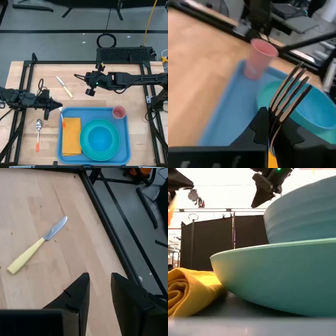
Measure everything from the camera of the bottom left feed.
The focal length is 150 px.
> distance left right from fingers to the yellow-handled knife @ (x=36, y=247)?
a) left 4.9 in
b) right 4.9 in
a
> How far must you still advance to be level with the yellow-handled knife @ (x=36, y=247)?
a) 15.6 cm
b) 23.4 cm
b
